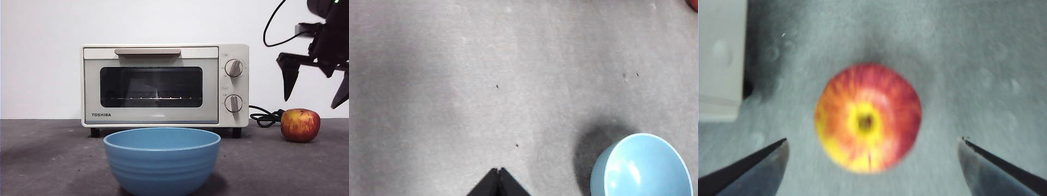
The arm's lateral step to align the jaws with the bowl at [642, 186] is 17.9 centimeters right.
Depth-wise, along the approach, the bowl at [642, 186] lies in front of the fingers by 21.0 centimeters.
